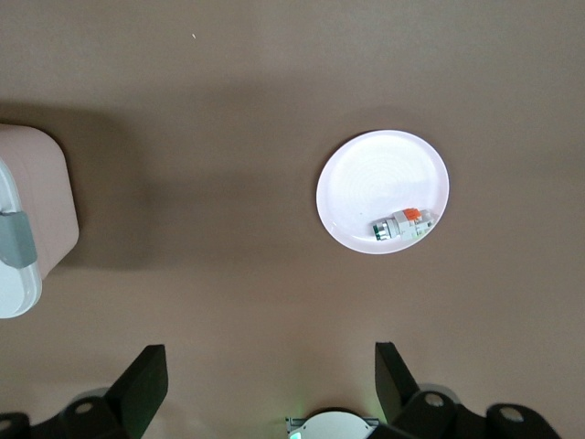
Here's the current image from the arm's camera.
1. Width across the plate seen at (387, 171), please. Give it in centimeters. Just the number.
18.6
2. Give the depth of the plate seen at (387, 171) relative to the camera. Give it in centimeters. Just the number.
49.7
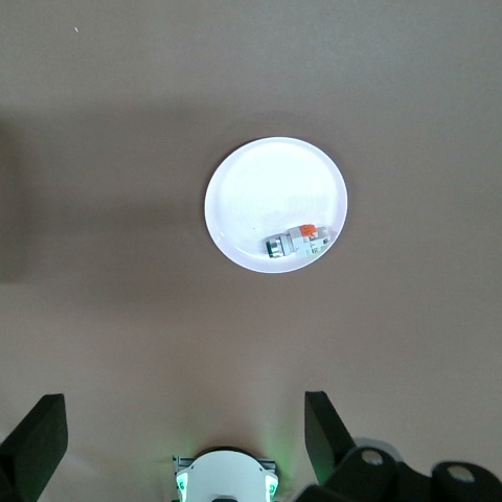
3. Give the depth of the plate seen at (276, 185) relative to the camera. Give it in centimeters. Just the number.
52.9
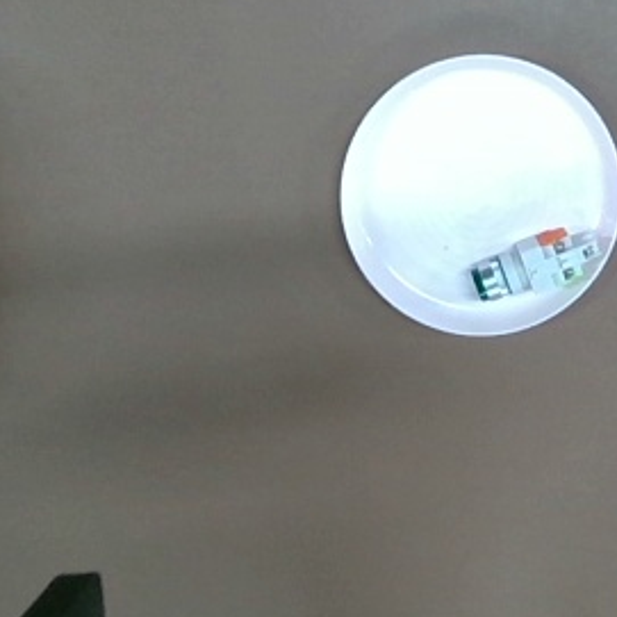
4. Give the depth of the plate seen at (481, 153) relative to the camera. Give it in centimeters. Just the number.
58.4
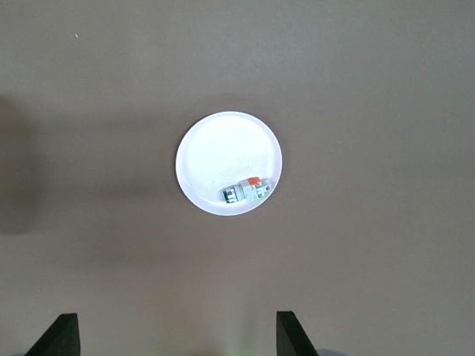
5. Give the depth of the plate seen at (229, 147) relative to the camera. Give it in centimeters. Just the number.
58.5
